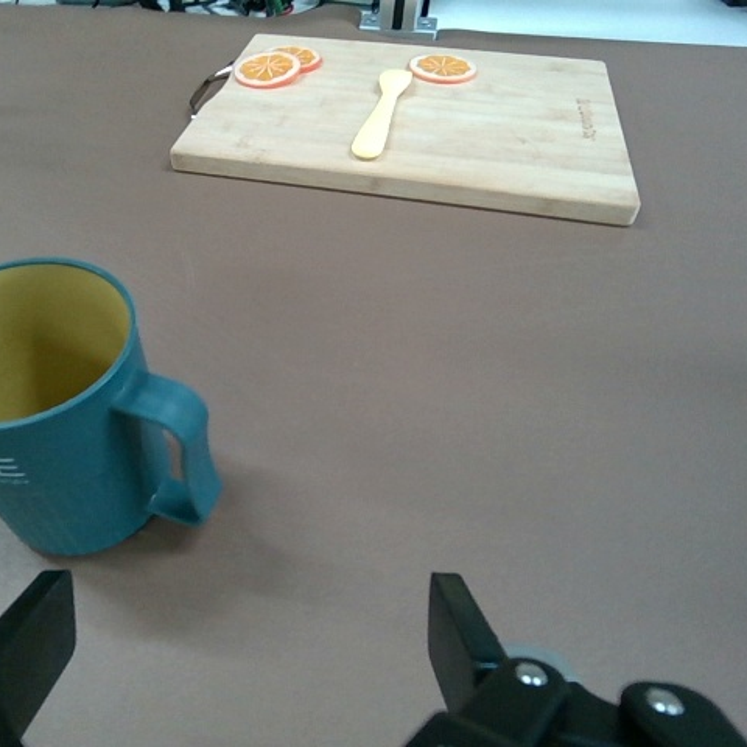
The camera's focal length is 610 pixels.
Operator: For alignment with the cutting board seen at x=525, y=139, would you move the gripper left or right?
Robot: Right
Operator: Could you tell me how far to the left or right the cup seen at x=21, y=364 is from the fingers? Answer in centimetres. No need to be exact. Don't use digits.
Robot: Eleven centimetres to the left
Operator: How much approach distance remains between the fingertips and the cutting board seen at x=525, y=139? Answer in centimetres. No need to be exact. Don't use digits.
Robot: Thirty centimetres
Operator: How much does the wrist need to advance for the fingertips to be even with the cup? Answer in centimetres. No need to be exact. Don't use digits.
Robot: Ten centimetres
